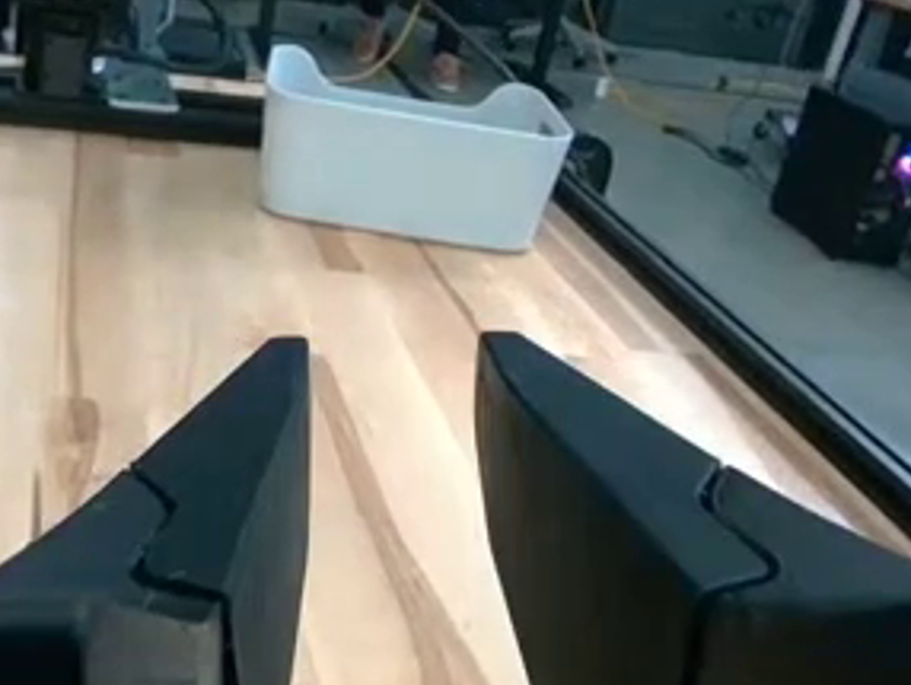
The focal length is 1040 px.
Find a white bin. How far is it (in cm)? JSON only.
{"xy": [396, 164], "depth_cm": 63.5}
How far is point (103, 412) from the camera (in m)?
0.423
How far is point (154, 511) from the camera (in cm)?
6.8
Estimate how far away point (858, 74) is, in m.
3.595
